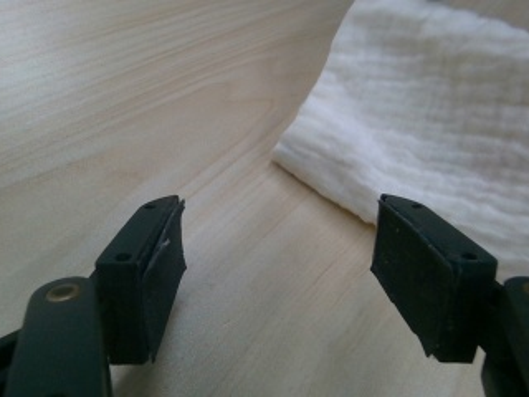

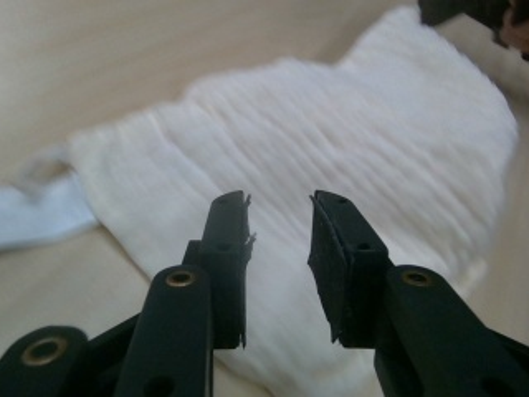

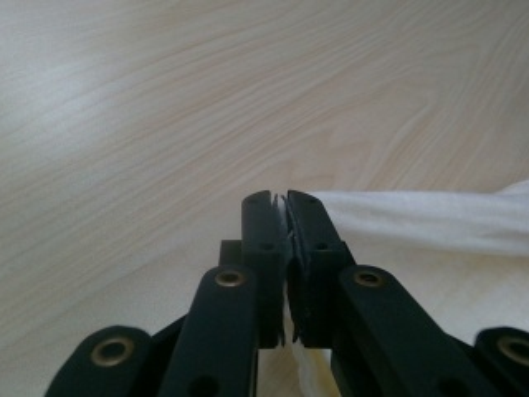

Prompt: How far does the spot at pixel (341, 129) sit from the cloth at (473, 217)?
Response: 85mm or so.

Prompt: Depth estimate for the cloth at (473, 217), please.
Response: It's roughly 186mm from the lens.

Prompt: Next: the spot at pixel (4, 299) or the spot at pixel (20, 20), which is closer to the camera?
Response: The nearer one is the spot at pixel (4, 299).

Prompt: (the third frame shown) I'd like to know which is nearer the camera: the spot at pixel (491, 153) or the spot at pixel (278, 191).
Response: The spot at pixel (278, 191) is nearer.

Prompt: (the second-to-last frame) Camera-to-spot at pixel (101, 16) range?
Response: It's about 231mm away.

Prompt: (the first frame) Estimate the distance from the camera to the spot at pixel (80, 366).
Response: Approximately 48mm.

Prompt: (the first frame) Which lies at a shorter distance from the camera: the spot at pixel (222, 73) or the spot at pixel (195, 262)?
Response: The spot at pixel (195, 262) is closer.

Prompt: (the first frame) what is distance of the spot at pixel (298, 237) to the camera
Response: Depth: 144mm.

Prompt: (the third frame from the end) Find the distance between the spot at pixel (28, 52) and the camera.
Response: 157mm or so.

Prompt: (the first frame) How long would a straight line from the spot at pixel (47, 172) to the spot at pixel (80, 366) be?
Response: I'd say 101mm.

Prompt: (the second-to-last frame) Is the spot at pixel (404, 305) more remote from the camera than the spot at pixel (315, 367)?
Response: no

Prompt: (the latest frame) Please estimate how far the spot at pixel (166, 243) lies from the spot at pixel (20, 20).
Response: The distance is about 197mm.

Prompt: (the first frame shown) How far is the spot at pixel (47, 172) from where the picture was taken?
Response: I'd say 127mm.

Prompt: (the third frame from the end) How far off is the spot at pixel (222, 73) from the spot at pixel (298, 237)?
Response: approx 98mm

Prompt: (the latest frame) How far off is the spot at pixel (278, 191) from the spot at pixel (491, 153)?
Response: approx 148mm

